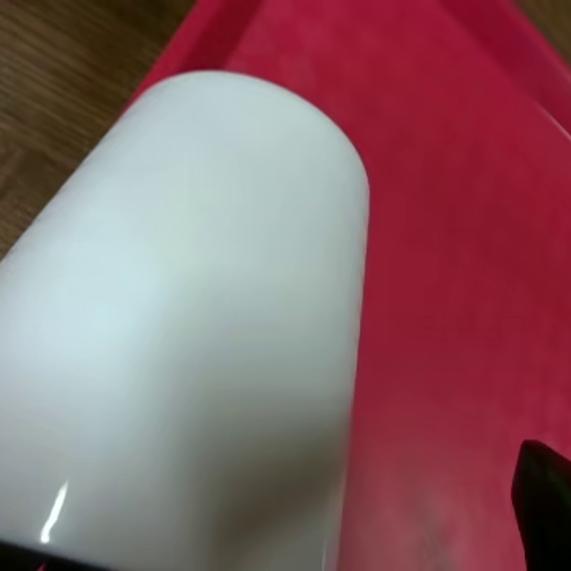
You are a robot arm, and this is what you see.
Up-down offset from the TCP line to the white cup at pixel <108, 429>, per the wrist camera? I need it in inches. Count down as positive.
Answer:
-0.8
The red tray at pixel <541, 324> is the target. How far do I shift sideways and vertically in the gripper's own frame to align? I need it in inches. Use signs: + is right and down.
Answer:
[+3.7, +1.5]
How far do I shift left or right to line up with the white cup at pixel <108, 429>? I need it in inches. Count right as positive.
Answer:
-1.2
